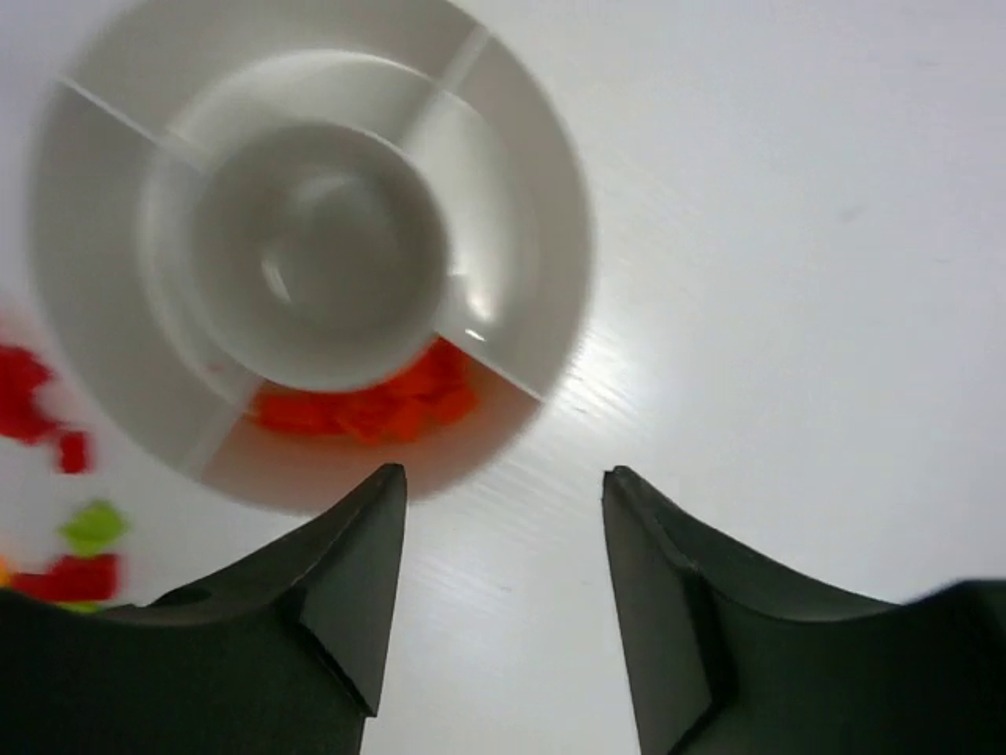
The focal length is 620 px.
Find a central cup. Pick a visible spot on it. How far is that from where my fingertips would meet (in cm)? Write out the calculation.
Where the fingertips would meet: at (502, 475), depth ≈ 14.9 cm
Central cup: at (319, 236), depth ≈ 23.0 cm
Forward = object depth - fingertip depth = 23.0 - 14.9 = 8.1 cm
Right of the fingertips ≈ -7.0 cm
Down from the fingertips ≈ -7.7 cm
Total distance = √(forward² + right² + down²) = √(8.1² + (-7.0)² + (-7.7)²) = 13.2 cm
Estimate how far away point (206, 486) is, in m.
0.17
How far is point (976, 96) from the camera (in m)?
0.29
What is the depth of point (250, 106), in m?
0.22
